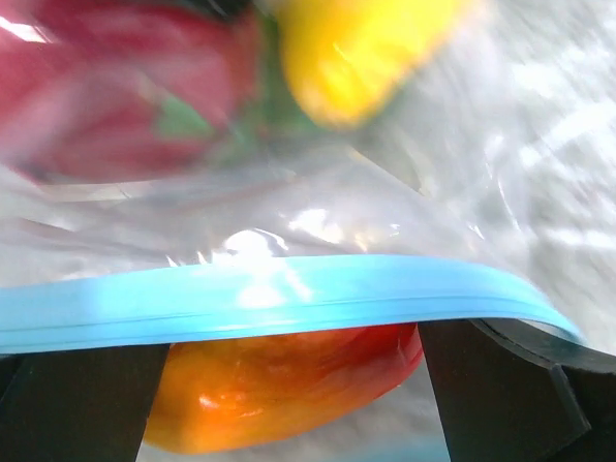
Is the spot at 398,201 farther from the camera than the spot at 304,387? True or false? true
How much is the distance from the spot at 398,201 to the spot at 498,336? (Unit: centimetres) Answer in a sentence. The estimated distance from the spot at 498,336 to the spot at 398,201 is 10.4cm.
Can you tell how far the spot at 574,310 is from the camera? (Unit: centimetres) Answer in a sentence. The spot at 574,310 lies at roughly 17.6cm from the camera.
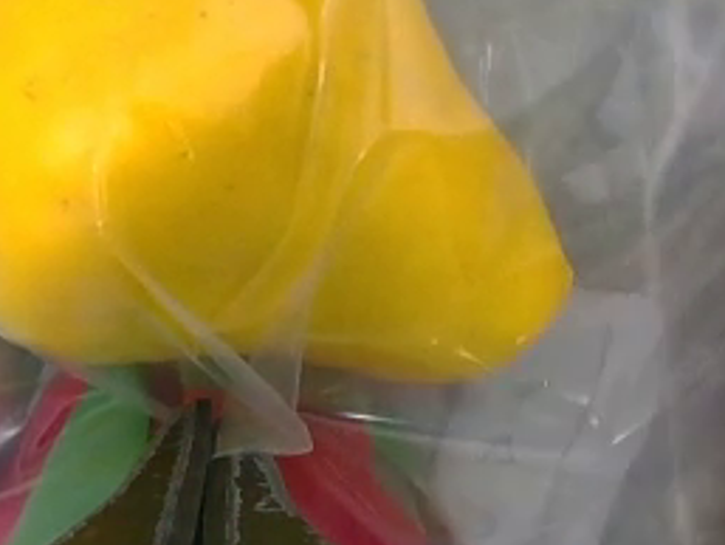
Is the spot at 117,275 farther from the camera than the spot at 492,337? True or false? false
How much is the distance from the spot at 204,535 to the spot at 545,408? (Unit: centimetres) Answer in a sentence. The estimated distance from the spot at 545,408 to the spot at 204,535 is 12.7cm.
Can you tell how far the spot at 204,535 is from the camera? (Unit: centimetres) Answer in a sentence. The spot at 204,535 lies at roughly 10.0cm from the camera.
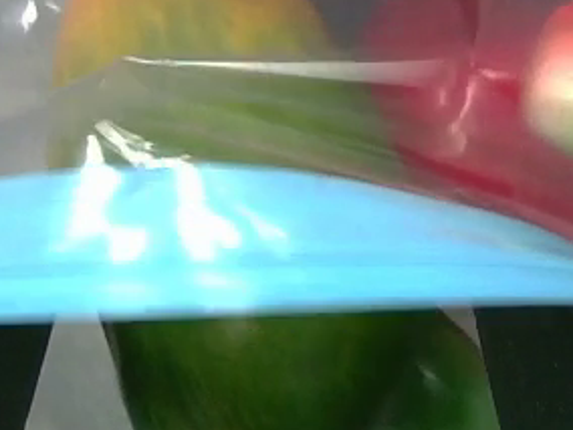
Is the spot at 251,408 farther from the camera than the spot at 17,136? True or false? false
How much is the distance from the spot at 311,334 to the spot at 7,428? (Unit: centimetres) Answer in a sentence. The estimated distance from the spot at 7,428 to the spot at 311,334 is 4.9cm.
Can you tell how far the spot at 7,428 is from the camera? (Unit: centimetres) Answer in a sentence. The spot at 7,428 lies at roughly 12.6cm from the camera.
